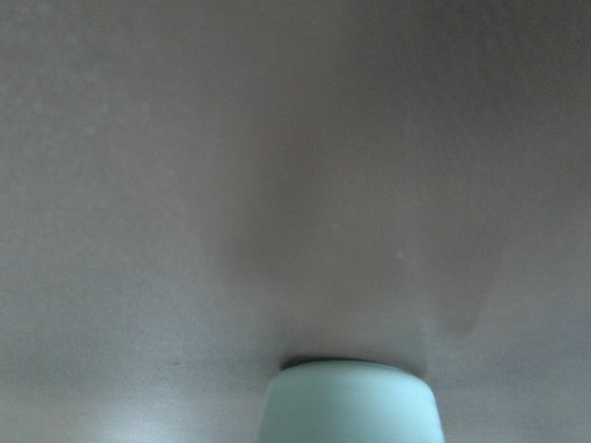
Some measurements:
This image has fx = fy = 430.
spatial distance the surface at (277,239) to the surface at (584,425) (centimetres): 19.7
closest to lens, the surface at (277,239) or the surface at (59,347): surface at (277,239)
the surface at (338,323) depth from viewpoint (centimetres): 11.2
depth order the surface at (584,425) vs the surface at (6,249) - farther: surface at (584,425)
